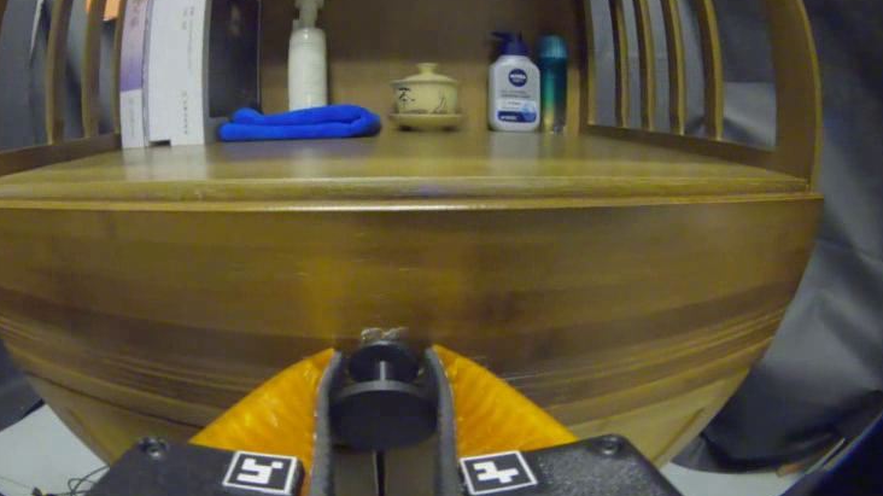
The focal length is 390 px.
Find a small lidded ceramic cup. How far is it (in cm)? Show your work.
Pixel: (426, 94)
Opposite edges: (393, 96), (457, 96)
Size in the image = 457 − 393 = 64 px
Real size ≈ 6.7 cm
Depth = focal length × real size / size in the image = 390 × 6.7 / 64 = 40.8 cm
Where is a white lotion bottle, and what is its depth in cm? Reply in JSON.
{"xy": [513, 89], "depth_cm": 42.4}
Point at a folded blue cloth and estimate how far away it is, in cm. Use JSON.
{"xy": [299, 122], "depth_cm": 32.7}
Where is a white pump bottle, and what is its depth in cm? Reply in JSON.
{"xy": [306, 56], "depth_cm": 40.6}
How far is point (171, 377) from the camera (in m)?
0.145
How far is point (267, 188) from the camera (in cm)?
13.9
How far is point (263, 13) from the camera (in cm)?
43.2
